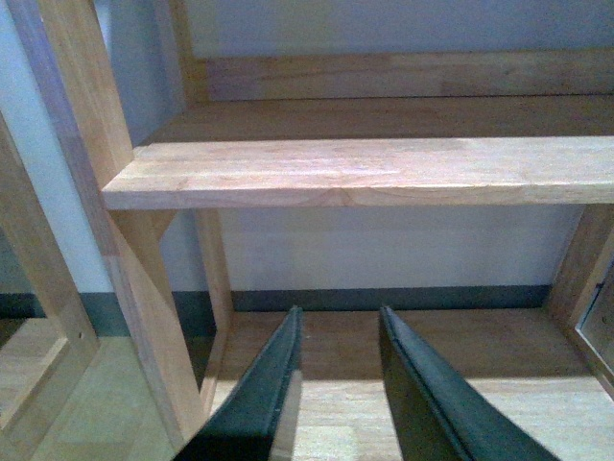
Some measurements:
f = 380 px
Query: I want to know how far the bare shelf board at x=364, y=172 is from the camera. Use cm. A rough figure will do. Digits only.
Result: 31
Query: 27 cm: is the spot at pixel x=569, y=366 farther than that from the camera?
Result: Yes
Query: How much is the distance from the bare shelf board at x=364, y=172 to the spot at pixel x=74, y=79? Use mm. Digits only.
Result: 218
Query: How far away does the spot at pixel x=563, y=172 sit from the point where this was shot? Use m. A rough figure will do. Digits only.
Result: 0.31
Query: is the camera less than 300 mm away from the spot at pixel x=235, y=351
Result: No
